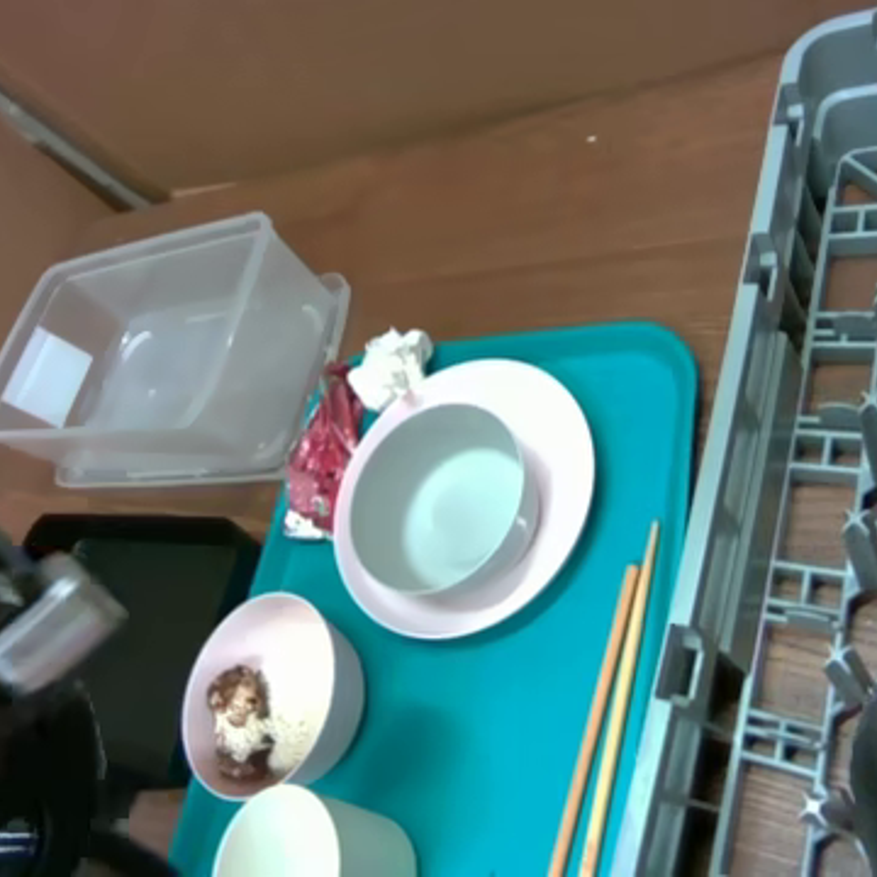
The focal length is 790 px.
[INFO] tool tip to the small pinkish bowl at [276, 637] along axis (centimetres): 33.5
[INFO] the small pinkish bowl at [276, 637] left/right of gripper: left
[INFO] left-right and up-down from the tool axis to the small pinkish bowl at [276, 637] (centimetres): left by 12.8; down by 25.7
